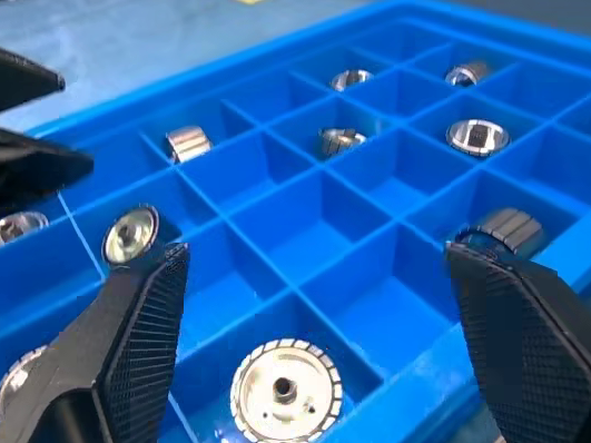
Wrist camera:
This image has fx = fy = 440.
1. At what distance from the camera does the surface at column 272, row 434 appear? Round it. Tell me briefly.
Estimated at 14 centimeters.
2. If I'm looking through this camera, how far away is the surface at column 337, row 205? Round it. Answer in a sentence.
The surface at column 337, row 205 sits about 22 centimeters away.
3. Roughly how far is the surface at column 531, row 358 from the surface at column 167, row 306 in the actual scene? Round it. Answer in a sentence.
I get 7 centimeters.
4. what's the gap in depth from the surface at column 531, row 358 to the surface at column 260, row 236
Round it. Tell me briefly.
15 centimeters, approximately.
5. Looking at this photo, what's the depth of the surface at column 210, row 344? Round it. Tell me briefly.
Close to 16 centimeters.
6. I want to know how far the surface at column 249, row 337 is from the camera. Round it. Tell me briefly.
Roughly 17 centimeters from the viewpoint.
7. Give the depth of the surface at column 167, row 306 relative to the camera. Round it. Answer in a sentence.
It's about 9 centimeters away.
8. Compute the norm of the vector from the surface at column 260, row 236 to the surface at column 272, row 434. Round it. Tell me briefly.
Best guess: 10 centimeters.
